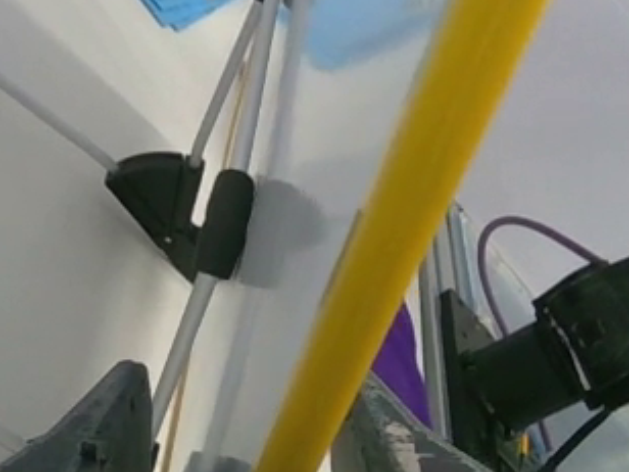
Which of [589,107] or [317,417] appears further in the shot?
[589,107]

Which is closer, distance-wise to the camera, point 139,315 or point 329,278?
point 329,278

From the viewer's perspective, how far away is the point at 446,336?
646 millimetres

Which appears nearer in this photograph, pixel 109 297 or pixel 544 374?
pixel 109 297

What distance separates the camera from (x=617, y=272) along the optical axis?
1.860 ft

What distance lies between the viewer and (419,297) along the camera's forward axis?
67.2 cm

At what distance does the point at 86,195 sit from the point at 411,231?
31.5 cm

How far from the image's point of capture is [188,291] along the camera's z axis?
40.2 cm

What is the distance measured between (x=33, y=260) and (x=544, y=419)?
0.464 metres

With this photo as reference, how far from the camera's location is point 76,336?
1.063ft

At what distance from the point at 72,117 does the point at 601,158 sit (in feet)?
2.010

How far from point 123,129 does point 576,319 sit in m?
0.311

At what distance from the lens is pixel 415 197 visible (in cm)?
8.0

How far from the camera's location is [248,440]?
10.3cm

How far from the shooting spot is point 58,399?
0.980 feet

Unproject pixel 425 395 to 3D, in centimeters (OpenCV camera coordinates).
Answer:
(6.6, 9.7, 53.7)

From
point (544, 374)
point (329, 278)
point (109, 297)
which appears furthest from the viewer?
point (544, 374)

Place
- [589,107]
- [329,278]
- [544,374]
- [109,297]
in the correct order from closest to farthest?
1. [329,278]
2. [109,297]
3. [544,374]
4. [589,107]

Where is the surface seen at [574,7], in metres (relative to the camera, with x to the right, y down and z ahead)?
(0.225, -0.199, 0.793)

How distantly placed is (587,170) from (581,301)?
348mm

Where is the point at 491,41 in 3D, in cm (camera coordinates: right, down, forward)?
(1.4, -1.6, 7.3)

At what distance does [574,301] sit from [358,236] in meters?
0.513

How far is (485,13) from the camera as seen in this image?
0.072 meters
